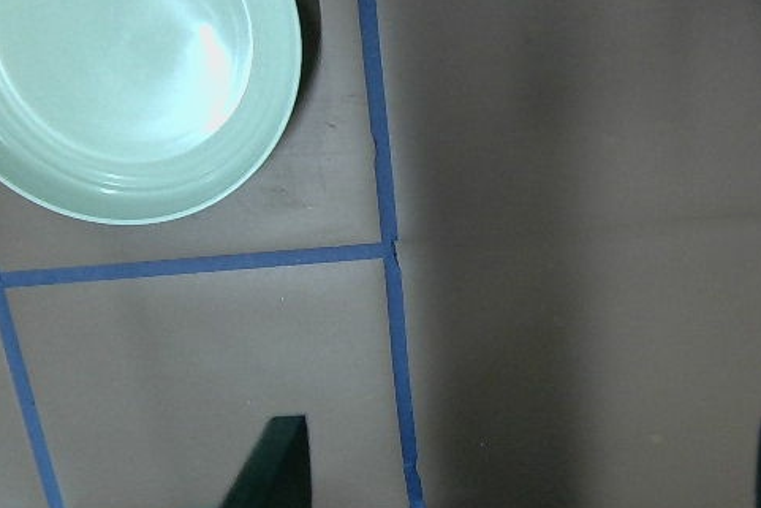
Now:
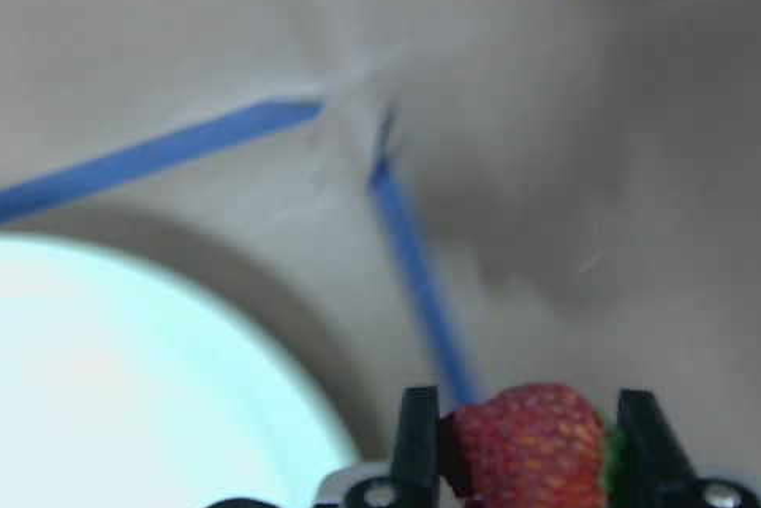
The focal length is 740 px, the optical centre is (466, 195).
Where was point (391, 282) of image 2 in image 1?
out of view
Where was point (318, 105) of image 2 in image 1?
out of view
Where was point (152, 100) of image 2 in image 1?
out of view
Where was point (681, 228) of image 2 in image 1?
out of view
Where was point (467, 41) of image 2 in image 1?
out of view
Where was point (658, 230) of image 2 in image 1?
out of view
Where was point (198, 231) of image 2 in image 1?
out of view
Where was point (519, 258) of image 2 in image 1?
out of view
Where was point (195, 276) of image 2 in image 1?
out of view
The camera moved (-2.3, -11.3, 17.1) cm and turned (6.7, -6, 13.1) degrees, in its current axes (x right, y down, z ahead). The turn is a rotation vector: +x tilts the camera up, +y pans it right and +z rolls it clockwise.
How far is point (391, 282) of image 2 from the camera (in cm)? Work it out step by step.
In image 1: out of view, so can't triangulate
Depth by eye ≈ 23.4 cm
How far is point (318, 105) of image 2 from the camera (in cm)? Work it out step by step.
In image 1: out of view, so can't triangulate
Depth by eye ≈ 22.2 cm
